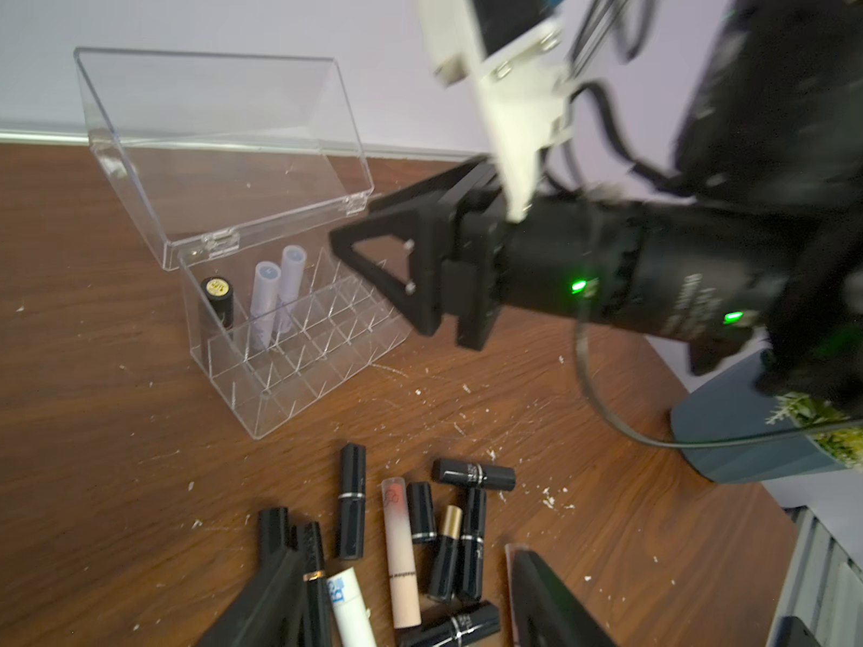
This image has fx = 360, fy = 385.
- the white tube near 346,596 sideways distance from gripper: 0.036 metres to the left
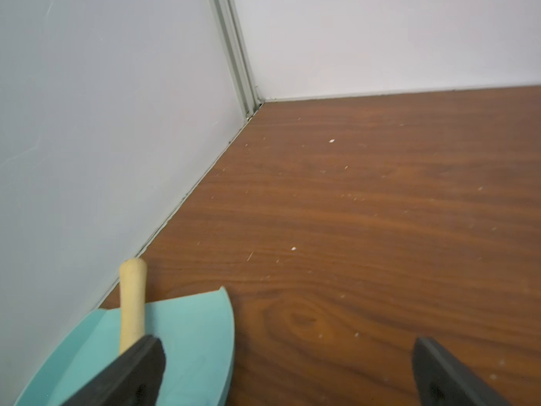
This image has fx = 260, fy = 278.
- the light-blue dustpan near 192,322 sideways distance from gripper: 0.073 metres to the left
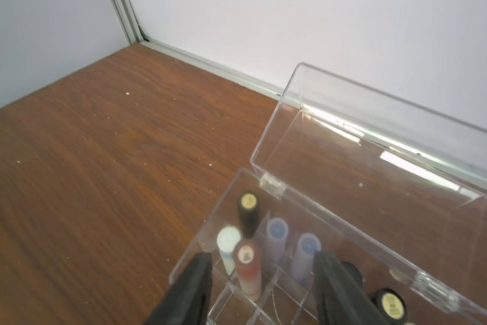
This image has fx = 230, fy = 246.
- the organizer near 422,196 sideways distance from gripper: 0.220 metres to the right
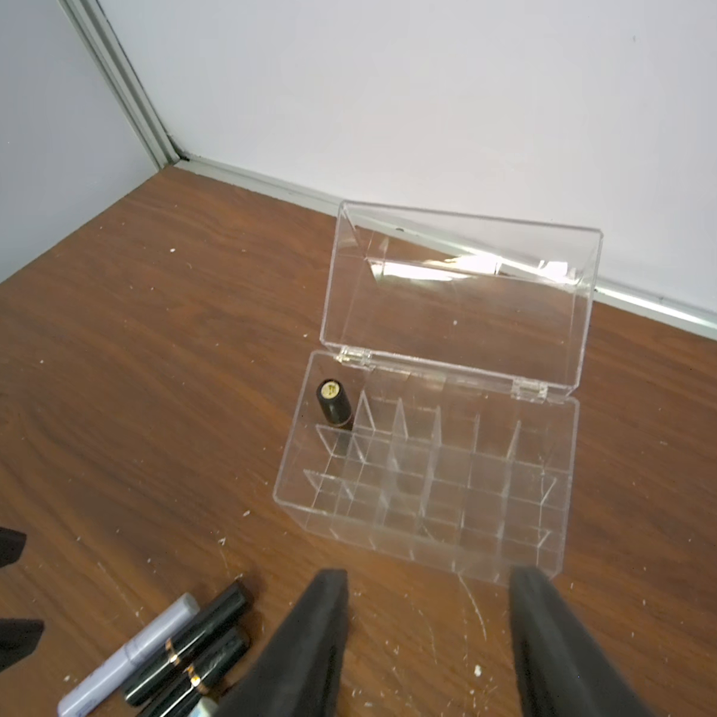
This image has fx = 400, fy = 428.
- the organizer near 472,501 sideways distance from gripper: 0.049 metres to the right
